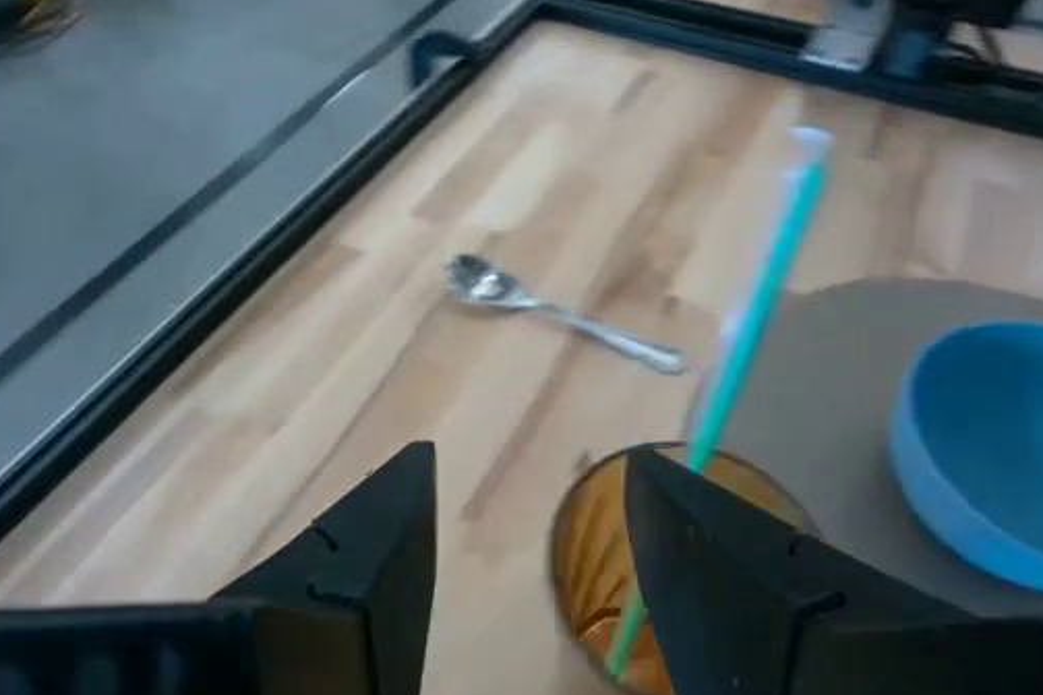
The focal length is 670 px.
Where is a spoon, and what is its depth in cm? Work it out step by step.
Pixel: (483, 286)
Opposite edges: (446, 267), (674, 374)
Apparent size = sqrt((674 - 446)^2 + (374 - 267)^2) = 252 px
True size: about 17.6 cm
Depth = focal length * true size / apparent size = 670 * 17.6 / 252 = 46.8 cm
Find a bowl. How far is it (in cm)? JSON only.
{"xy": [1012, 422], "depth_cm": 38.8}
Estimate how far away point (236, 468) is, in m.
0.418
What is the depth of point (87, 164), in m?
2.083
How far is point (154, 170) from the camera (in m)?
2.041
